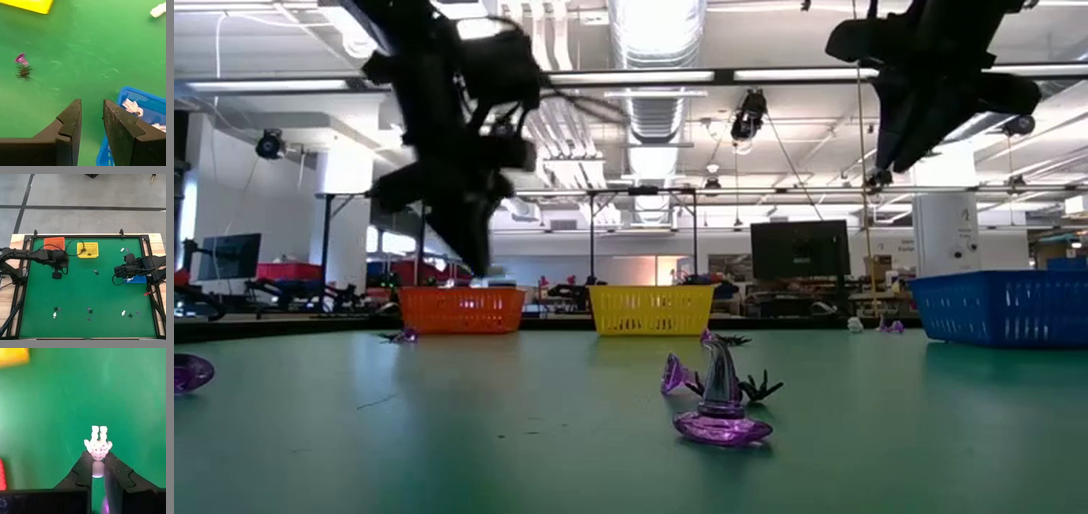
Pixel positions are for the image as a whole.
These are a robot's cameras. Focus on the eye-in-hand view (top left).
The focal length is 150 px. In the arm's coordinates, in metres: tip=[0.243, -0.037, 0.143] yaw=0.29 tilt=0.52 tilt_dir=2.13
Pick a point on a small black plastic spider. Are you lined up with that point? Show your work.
Small black plastic spider: at (23, 71)
Where the gripper would land: (101, 105)
Error right in the image: about -0.145 m
Error up in the image: about 0.063 m
Image right, in the arm's axes = (cos(yaw), sin(yaw)) = (cos(0.29), sin(0.29)) = (0.958, 0.286)
Image up, in the arm's axes = (-sin(yaw), cos(yaw)) = (-0.286, 0.958)
Move = error right * image right + error up * image up = -0.145 * (0.958, 0.286) + 0.063 * (-0.286, 0.958) = (-0.157, 0.019) m
Target = tip + move = (0.243, -0.037) + (-0.157, 0.019) = (0.086, -0.018) m
Distance to move = sqrt((-0.157)^2 + 0.019^2) = 0.158 m
Lined up (within 0.02 m)? 0.158 >= 0.02, so no
